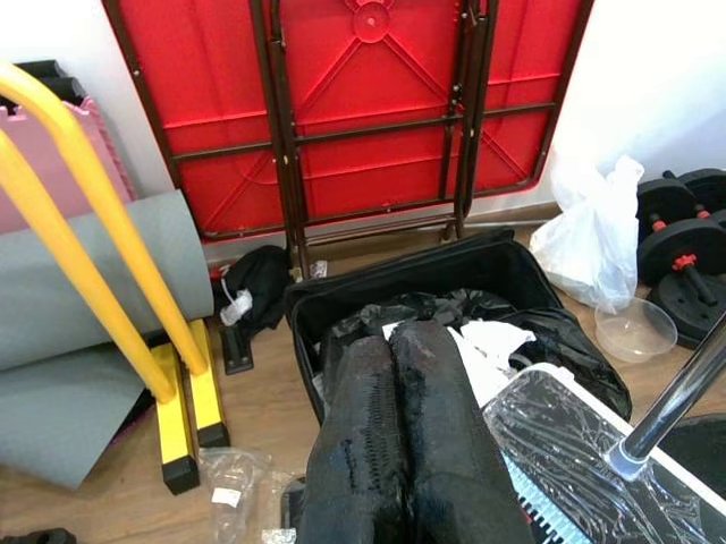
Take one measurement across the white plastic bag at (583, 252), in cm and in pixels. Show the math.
Physical size ≈ 34.3 cm
Endpoints: (581, 302), (589, 164)
Size in the image = √((589 − 581)² + (302 − 164)²) = 138 px
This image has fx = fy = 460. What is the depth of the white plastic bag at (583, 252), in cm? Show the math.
Distance from the camera = focal length × physical size ÷ size in the image = 460 × 34.3 ÷ 138 = 114.3 cm
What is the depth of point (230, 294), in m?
1.142
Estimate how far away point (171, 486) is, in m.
0.869
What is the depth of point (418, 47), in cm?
87.2
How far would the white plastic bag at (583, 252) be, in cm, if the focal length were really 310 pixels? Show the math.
Distance from the camera = focal length × physical size ÷ size in the image = 310 × 34.3 ÷ 138 = 77.1 cm
